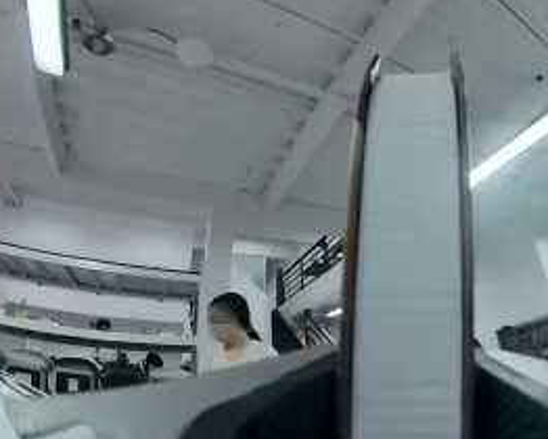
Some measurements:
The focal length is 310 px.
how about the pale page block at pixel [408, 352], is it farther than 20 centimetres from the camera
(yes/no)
No.

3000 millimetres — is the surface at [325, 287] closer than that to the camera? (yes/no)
No.

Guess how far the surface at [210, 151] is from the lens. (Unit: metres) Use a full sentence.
The distance between the lens and the surface at [210, 151] is 2.798 metres.

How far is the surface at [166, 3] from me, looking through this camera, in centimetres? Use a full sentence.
In camera coordinates, the surface at [166, 3] has a depth of 168.8 centimetres.

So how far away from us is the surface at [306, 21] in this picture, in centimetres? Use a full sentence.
The range from the camera to the surface at [306, 21] is 168.6 centimetres.

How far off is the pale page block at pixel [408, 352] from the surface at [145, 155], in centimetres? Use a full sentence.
The pale page block at pixel [408, 352] lies at a distance from the surface at [145, 155] of about 308.9 centimetres.

